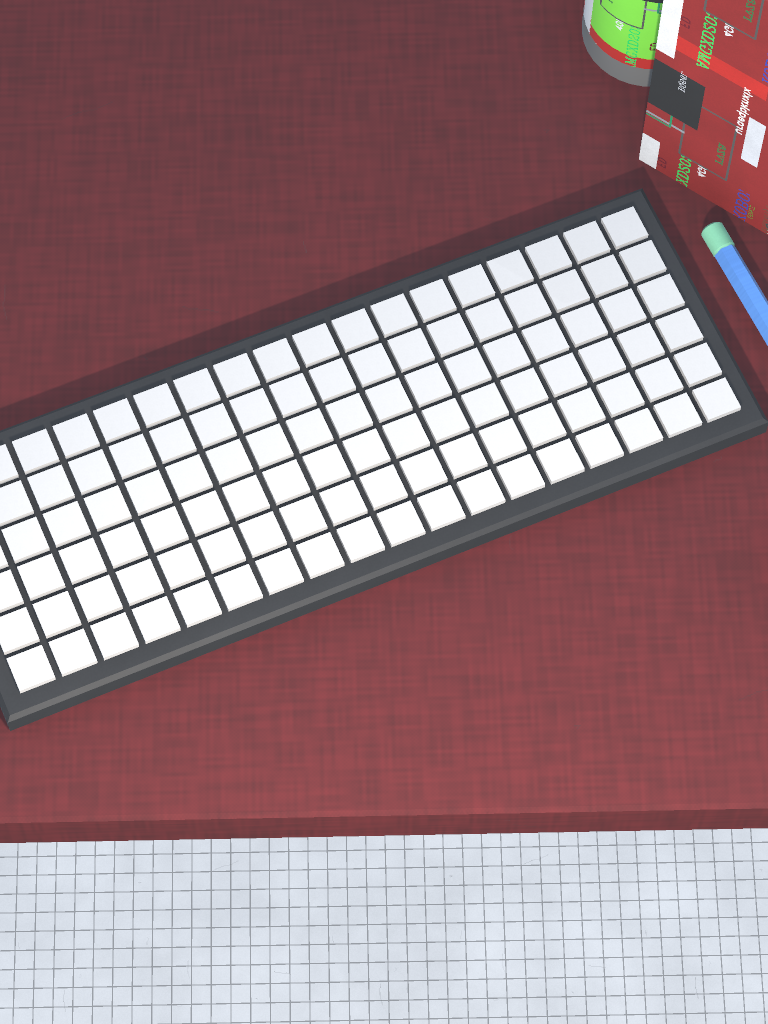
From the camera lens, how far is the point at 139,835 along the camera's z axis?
1.31 m

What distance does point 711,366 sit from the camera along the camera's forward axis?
1.36m

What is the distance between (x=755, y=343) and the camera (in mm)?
1389

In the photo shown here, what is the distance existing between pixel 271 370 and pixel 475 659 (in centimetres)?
15.9

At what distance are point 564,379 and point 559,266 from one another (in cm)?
5.7

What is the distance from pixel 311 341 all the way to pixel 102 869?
70.0 cm

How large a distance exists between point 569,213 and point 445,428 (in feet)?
0.44

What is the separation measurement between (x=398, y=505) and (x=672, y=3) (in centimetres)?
24.4

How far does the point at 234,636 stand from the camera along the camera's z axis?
1.32 metres

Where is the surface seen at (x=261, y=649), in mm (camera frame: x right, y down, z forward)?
(-53, 59, 1326)

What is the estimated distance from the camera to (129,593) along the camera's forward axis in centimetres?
131.8

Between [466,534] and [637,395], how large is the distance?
10.1cm

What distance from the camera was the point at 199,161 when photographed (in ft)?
4.68

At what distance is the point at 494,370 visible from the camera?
1.37 m

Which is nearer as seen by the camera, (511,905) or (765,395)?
(765,395)

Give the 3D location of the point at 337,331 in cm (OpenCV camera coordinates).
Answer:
(-2.1, -8.0, 137.2)

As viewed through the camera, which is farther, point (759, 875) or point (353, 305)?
point (759, 875)

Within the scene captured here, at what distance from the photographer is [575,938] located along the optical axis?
196.4 cm

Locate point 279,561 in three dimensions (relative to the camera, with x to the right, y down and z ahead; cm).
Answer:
(-4.5, 2.1, 132.5)

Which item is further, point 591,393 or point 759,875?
point 759,875

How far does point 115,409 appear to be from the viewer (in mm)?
1355
